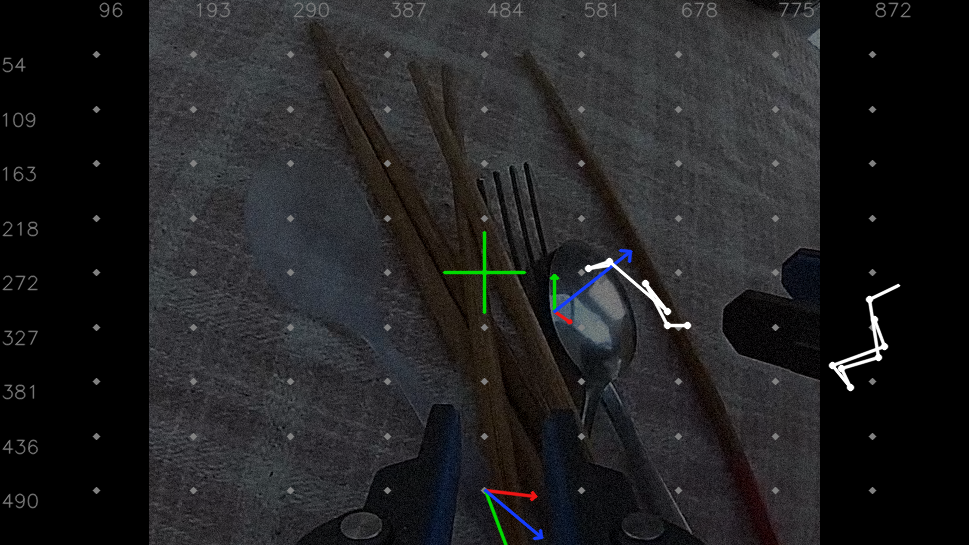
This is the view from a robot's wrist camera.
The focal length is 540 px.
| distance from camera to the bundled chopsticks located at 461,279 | 15.8 centimetres. |
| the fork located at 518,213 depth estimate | 17.5 centimetres. |
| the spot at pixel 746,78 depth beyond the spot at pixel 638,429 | 9.9 centimetres. |
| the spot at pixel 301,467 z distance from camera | 12.8 centimetres. |
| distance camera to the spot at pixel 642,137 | 21.1 centimetres. |
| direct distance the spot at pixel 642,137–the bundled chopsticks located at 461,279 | 10.7 centimetres. |
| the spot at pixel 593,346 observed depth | 15.7 centimetres. |
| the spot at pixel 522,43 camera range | 21.0 centimetres. |
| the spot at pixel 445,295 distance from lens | 15.4 centimetres. |
